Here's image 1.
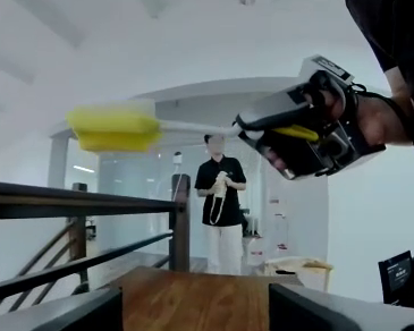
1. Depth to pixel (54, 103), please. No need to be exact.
2.3 m
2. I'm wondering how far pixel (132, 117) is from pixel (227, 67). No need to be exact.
1.9 m
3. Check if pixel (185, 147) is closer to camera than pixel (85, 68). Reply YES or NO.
NO
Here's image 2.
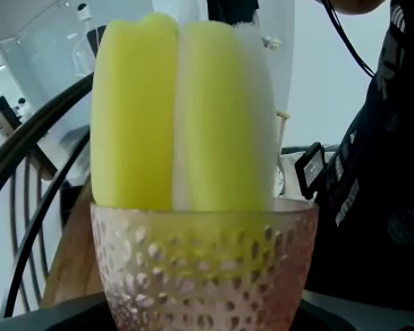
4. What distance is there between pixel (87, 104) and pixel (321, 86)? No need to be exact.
4.1 m
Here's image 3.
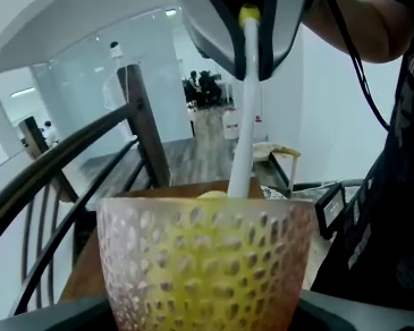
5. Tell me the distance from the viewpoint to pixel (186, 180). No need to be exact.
2.3 m
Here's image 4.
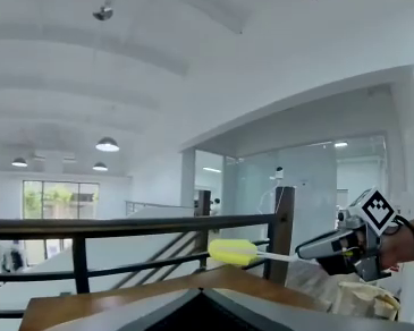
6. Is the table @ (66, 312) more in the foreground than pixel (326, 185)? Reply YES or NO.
YES
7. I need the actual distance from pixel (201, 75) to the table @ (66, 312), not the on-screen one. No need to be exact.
3.6 m
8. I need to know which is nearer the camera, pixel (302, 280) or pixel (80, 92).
pixel (302, 280)
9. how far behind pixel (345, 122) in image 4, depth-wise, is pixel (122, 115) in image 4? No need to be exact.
2.1 m
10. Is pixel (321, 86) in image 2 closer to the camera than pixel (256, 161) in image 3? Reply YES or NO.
YES
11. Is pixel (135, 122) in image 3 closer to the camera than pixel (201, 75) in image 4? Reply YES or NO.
YES
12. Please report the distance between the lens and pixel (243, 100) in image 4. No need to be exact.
2.2 m
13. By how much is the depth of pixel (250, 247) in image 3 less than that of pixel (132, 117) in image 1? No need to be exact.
0.1 m
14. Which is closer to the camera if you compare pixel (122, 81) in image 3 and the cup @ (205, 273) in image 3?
the cup @ (205, 273) in image 3
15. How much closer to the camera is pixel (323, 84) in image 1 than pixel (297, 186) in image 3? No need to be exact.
1.5 m
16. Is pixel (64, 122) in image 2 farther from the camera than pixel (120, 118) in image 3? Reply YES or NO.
YES
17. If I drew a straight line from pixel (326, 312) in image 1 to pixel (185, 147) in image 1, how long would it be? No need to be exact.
4.0 m
